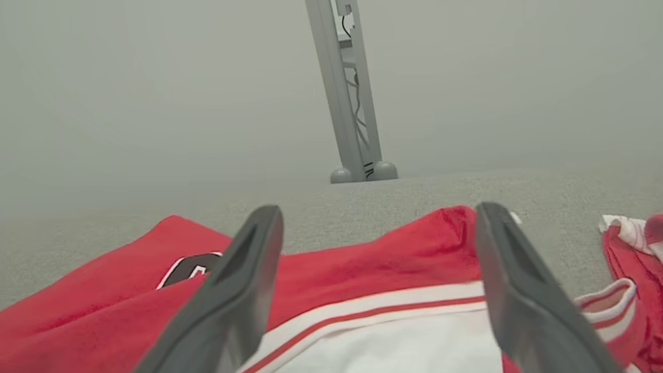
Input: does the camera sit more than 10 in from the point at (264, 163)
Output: Yes.
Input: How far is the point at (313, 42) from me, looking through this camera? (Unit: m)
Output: About 0.691 m.
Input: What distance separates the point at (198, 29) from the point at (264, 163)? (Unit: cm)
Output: About 23.5 cm.
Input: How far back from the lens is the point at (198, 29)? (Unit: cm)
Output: About 70.1 cm.
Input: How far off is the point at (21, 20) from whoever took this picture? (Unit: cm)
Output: About 72.1 cm.
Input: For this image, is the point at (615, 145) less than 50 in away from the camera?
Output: Yes.
